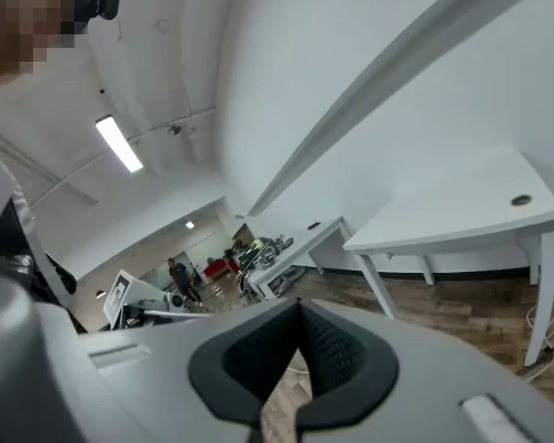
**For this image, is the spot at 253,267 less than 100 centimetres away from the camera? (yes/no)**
No

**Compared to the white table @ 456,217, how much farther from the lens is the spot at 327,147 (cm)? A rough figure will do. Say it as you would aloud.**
Ninety-two centimetres

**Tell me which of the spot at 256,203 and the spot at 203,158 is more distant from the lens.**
The spot at 203,158

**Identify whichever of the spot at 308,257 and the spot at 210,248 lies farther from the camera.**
The spot at 210,248

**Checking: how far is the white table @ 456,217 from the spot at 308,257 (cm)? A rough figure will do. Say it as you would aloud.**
Two hundred eight centimetres

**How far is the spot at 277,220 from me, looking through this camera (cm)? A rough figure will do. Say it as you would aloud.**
Two hundred eighty-two centimetres

